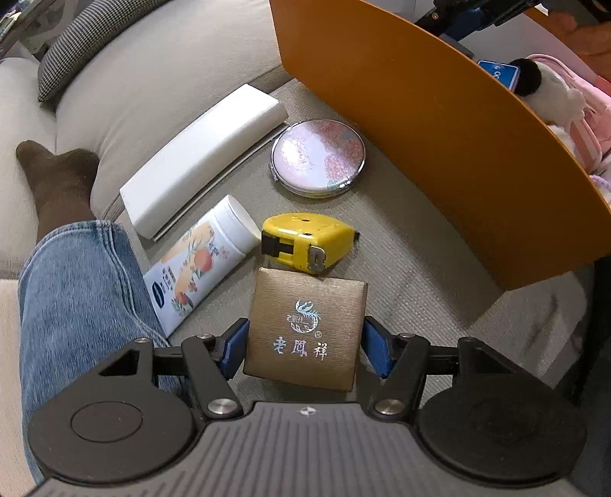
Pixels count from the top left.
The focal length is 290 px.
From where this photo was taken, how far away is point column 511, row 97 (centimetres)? 8.1
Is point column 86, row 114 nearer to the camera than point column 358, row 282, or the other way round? point column 358, row 282
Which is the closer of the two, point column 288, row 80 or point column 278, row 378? point column 278, row 378
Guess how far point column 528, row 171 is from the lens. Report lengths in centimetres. 9.7
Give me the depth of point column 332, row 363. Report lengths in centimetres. 12.7
